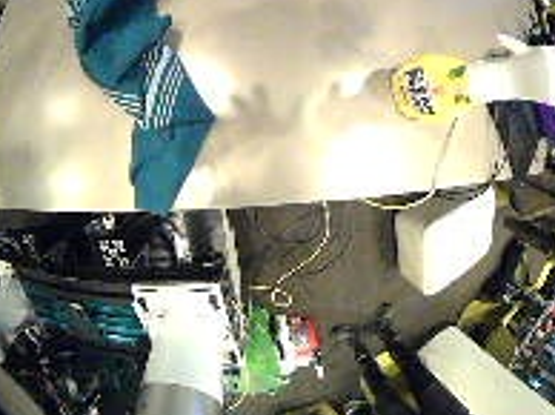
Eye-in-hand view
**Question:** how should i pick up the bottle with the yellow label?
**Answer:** grip it firmly around the body and keep it steady, without squeezing the trigger or top.

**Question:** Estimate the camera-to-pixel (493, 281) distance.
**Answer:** Depth: 174.2 centimeters.

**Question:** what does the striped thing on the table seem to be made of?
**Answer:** soft woven fabric

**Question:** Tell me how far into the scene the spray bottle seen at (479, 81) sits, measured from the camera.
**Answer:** 14.2 centimeters or so.

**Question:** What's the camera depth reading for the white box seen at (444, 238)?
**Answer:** Close to 87.4 centimeters.

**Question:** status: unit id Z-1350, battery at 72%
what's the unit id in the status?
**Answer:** the unit id is Z-1350.

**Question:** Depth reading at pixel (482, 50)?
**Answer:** About 27.4 centimeters.

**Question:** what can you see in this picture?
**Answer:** there's a pale table with a teal striped cloth and a yellow-labelled bottle on it, plus cables, white boxy objects and green and red items below.

